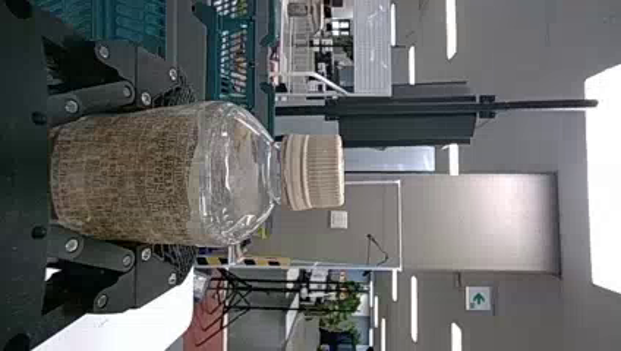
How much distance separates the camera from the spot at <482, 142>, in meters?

Estimated at 3.386 m.

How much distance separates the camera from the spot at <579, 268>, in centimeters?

Looks like 204.2 cm.

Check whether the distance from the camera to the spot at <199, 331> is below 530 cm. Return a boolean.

true

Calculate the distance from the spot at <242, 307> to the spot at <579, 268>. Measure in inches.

Around 103.6 in, point to point.

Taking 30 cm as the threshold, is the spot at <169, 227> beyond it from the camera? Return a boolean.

false

